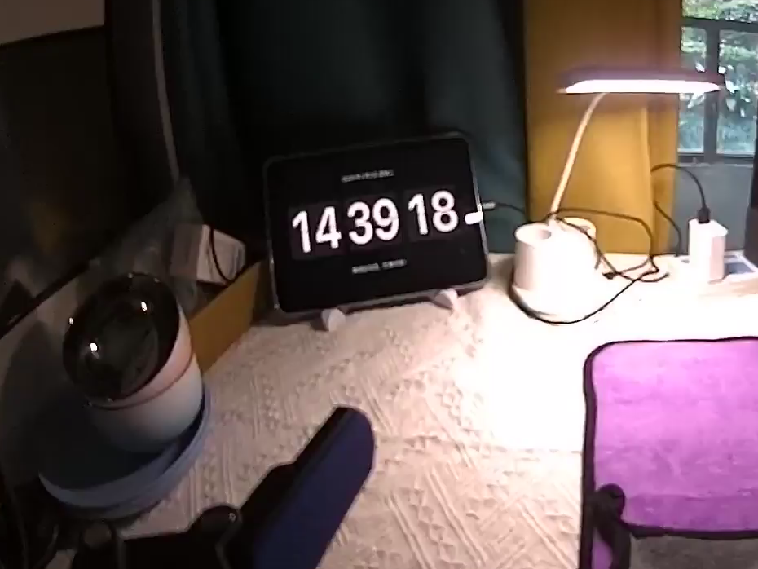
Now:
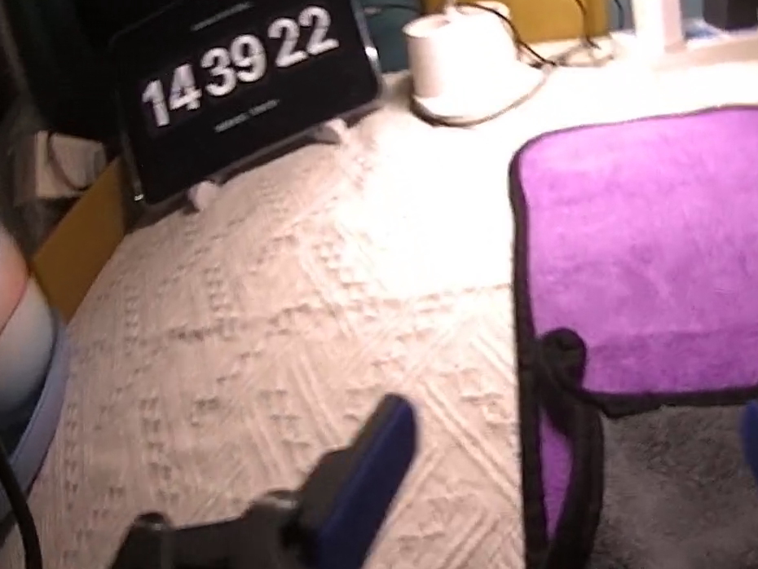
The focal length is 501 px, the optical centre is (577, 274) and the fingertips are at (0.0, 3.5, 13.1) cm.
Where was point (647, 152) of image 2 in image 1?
[682, 372]
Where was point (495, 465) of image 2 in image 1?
[563, 555]
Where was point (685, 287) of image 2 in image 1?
[691, 469]
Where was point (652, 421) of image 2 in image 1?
[658, 542]
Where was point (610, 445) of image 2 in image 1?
[633, 551]
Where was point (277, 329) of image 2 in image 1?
[413, 449]
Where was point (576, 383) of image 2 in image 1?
[618, 516]
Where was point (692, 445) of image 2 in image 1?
[678, 557]
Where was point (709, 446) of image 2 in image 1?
[687, 558]
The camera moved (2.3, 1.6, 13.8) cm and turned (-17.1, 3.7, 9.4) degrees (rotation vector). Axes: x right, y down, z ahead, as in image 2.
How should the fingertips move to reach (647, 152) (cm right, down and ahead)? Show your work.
Match in image 1: (682, 372)
Lens distortion: too large to triangulate
Estimated depth ~ 29.8 cm
Right of the camera ~ 4.3 cm
Down from the camera ~ -7.5 cm
From the fingertips = (right, down, depth) - fingertips = (4.3, -7.5, 29.8) - (0.0, 3.5, 13.1) = (4.3, -11.0, 16.7) cm
Between the fingers? no
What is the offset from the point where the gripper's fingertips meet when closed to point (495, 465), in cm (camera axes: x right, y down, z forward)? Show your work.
Match in image 1: (563, 555)
Lens distortion: too large to triangulate
Estimated depth ~ 16.6 cm
Right of the camera ~ -2.9 cm
Down from the camera ~ 6.7 cm
From the fingertips = (right, down, depth) - fingertips = (-2.9, 6.7, 16.6) - (0.0, 3.5, 13.1) = (-2.9, 3.2, 3.5) cm
Between the fingers? no
